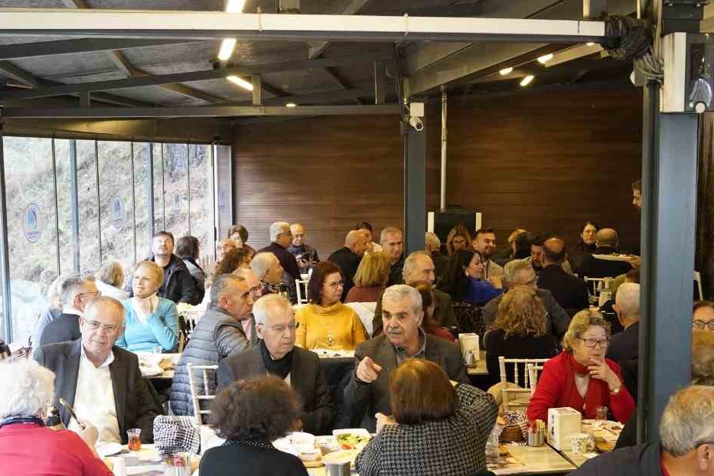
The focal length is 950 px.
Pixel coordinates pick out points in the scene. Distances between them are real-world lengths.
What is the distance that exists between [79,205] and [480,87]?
6362 millimetres

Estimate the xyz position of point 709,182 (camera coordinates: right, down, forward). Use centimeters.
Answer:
(428, -67, 1155)

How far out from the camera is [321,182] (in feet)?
55.8

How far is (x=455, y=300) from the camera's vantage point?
8.77 metres

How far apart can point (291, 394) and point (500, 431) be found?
151 cm

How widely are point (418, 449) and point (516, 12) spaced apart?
13.1 feet

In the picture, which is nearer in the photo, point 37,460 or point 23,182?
point 37,460

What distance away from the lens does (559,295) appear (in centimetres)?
870

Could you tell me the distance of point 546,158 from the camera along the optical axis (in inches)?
635

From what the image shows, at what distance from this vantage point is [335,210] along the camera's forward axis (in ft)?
55.8

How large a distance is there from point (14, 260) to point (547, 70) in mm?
6714

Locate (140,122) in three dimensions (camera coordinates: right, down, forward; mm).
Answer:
(-3161, -1686, 14084)

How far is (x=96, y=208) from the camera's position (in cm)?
1341

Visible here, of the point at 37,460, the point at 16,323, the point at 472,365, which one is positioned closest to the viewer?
the point at 37,460

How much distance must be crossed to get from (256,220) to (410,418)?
13898 mm

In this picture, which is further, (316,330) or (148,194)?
(148,194)

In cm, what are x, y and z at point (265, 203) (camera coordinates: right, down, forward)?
(-165, -61, 1723)

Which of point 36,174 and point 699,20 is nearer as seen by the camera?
point 699,20

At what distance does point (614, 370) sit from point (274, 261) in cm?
333

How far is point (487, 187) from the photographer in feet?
52.8

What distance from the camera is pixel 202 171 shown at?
56.1ft

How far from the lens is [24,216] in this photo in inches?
451

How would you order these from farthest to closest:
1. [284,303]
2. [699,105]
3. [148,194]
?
[148,194] → [284,303] → [699,105]
